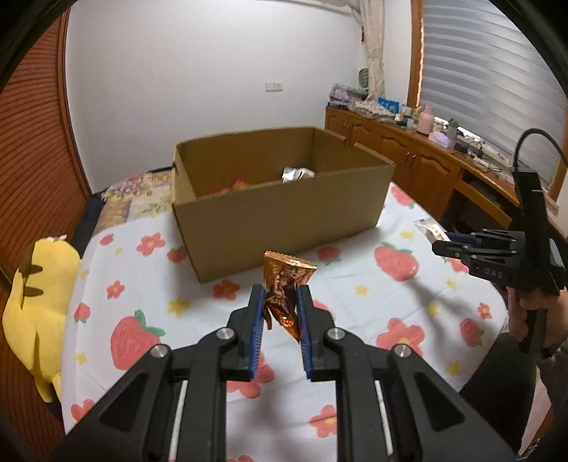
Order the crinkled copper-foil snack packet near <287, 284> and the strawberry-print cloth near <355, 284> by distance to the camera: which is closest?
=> The crinkled copper-foil snack packet.
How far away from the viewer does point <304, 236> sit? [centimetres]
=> Estimated at 27.9 centimetres.
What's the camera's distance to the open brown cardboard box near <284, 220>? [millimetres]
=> 246 millimetres or so.
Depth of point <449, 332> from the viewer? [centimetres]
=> I'd say 20.0 centimetres.
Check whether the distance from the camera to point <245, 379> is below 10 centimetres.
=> Yes
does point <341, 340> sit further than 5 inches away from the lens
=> No
